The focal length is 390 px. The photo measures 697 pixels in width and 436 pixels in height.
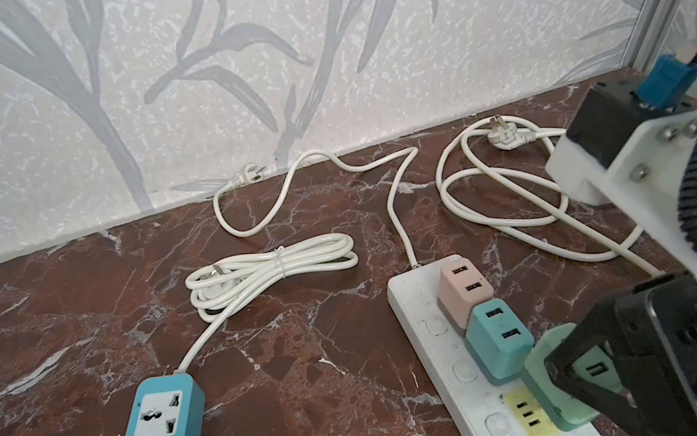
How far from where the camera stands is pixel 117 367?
1.183ft

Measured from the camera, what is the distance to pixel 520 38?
2.050ft

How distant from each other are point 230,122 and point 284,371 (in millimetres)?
326

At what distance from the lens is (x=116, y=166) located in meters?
0.503

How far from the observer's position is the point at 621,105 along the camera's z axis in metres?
0.177

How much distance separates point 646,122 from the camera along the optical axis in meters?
0.169

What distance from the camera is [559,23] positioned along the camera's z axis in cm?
63.3

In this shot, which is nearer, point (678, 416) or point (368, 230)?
point (678, 416)

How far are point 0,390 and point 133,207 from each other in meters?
0.260

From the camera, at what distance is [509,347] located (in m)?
0.274

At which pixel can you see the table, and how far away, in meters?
[303, 376], 0.346 meters

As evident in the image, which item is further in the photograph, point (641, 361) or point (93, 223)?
point (93, 223)

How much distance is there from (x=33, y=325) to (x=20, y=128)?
0.216m

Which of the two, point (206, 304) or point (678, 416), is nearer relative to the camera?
point (678, 416)

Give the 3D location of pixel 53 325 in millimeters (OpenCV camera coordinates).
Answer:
(-324, 110, 399)

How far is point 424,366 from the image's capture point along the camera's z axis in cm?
33.8

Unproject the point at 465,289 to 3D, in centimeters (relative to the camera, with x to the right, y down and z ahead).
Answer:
(8.8, 5.2, 31.1)

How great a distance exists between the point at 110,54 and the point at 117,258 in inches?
8.78
